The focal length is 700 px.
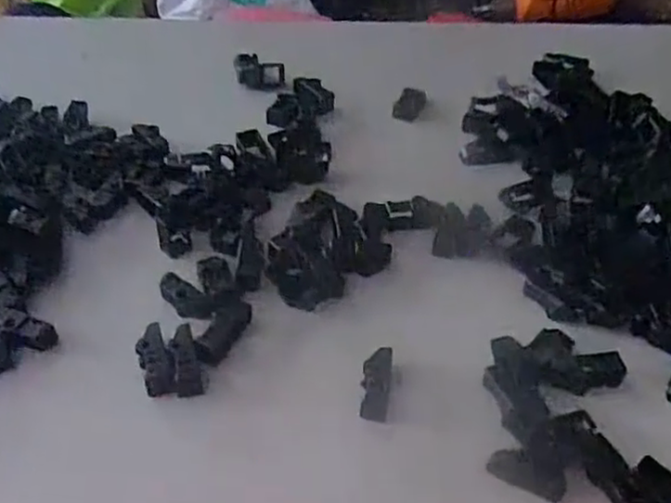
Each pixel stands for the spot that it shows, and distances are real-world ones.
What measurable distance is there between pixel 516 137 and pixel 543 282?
0.562 feet

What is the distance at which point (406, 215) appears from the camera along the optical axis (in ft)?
1.924

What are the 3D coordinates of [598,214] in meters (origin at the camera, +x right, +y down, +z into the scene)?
(0.215, -0.030, 0.574)

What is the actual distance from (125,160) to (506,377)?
0.378 metres

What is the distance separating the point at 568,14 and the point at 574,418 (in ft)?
4.930

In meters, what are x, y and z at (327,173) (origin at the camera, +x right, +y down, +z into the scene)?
(-0.008, -0.070, 0.621)

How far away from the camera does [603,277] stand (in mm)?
541

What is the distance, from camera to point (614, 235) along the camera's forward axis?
0.558 metres

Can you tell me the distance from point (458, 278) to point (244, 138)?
237mm

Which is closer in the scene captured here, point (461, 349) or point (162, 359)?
point (162, 359)

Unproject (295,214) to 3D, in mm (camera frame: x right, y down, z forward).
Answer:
(-33, -30, 578)

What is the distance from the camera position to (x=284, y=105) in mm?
698

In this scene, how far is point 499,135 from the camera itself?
663 millimetres

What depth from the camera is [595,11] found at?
1.747 m

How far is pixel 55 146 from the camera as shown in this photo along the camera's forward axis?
0.611m

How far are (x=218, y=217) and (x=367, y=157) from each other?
157 millimetres

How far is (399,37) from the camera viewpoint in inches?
32.31

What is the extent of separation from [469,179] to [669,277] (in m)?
0.184

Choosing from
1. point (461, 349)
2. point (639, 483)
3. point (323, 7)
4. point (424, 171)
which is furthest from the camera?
point (323, 7)

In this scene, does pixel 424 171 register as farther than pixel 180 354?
Yes

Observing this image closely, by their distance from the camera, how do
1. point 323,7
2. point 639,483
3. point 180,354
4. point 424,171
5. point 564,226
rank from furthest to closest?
point 323,7, point 424,171, point 564,226, point 180,354, point 639,483

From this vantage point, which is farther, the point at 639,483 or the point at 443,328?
the point at 443,328

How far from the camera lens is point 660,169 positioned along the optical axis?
62.3cm
